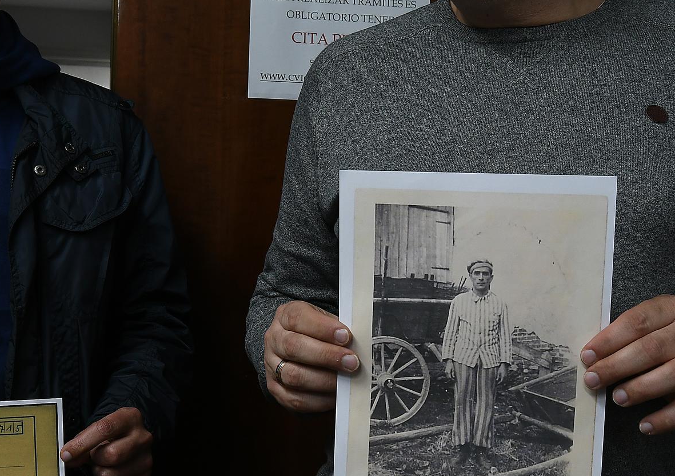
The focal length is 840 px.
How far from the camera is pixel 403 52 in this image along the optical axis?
111 cm

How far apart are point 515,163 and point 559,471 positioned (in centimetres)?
34

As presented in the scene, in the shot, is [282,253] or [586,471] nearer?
[586,471]

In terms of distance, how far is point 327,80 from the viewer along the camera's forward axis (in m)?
1.15

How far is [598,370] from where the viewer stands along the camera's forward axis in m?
0.84

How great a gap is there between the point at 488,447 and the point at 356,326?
0.59 ft

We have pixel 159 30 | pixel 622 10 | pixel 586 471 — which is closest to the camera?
pixel 586 471

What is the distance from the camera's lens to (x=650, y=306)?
0.86 metres

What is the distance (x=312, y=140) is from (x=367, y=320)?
0.33 m

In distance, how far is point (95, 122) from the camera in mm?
1457

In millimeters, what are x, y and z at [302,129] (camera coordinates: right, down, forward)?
(-49, -150, 1165)

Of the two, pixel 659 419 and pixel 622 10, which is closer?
pixel 659 419

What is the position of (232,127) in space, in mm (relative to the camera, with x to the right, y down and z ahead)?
(-225, -238, 1795)

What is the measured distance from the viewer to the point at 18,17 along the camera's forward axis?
8.43m

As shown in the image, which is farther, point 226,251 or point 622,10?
point 226,251

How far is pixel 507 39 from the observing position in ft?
3.50

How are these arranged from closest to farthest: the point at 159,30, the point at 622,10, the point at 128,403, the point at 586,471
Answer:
the point at 586,471
the point at 622,10
the point at 128,403
the point at 159,30

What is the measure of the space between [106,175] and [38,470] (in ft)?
1.72

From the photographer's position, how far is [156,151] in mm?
1785

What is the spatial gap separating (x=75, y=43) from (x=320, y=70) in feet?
26.3

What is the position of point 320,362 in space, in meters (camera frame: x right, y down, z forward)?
(-0.02, 0.13, 0.90)

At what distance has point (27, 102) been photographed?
140cm

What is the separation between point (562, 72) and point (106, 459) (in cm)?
82
